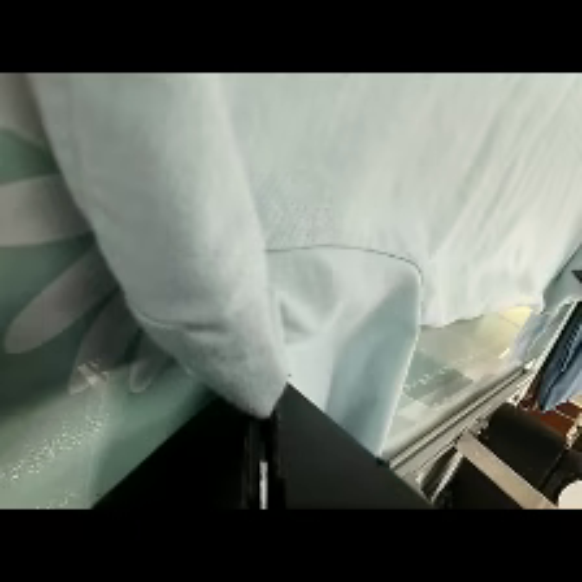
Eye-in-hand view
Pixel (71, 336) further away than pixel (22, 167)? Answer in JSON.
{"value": true}
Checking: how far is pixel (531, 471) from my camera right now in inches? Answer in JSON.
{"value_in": 22.9}
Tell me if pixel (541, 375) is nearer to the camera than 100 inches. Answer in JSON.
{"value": true}
